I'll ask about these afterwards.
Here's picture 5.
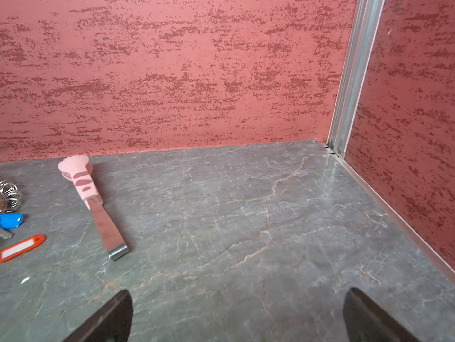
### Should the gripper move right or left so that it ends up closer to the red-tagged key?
left

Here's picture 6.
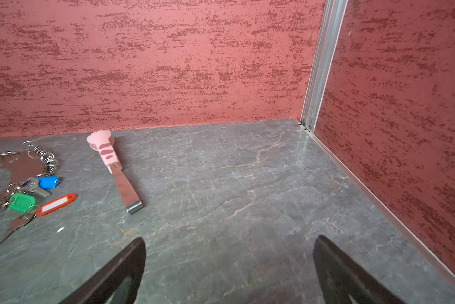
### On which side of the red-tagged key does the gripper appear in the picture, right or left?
right

